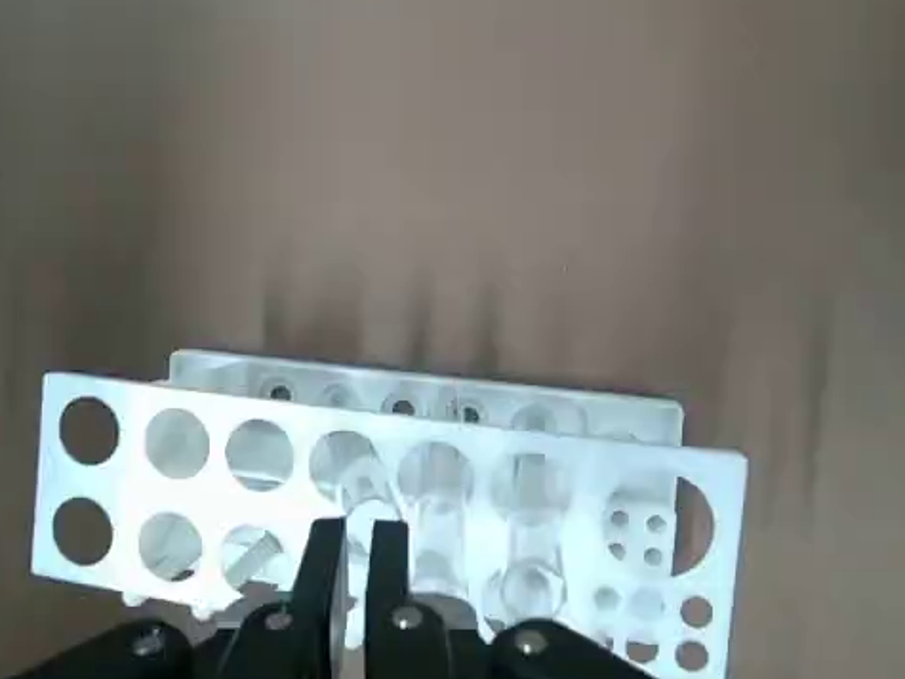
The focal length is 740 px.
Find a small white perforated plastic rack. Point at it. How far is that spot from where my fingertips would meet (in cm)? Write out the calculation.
Where the fingertips would meet: pixel (362, 555), depth ≈ 15.6 cm
Small white perforated plastic rack: pixel (538, 523), depth ≈ 21.5 cm
Forward = object depth - fingertip depth = 21.5 - 15.6 = 5.9 cm
Right of the fingertips ≈ 4.8 cm
Down from the fingertips ≈ 1.2 cm
Distance = sqrt(forward^2 + right^2 + down^2) = sqrt(5.9^2 + 4.8^2 + 1.2^2) = 7.7 cm
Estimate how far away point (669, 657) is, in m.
0.210
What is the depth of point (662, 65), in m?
0.298
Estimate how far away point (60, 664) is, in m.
0.098
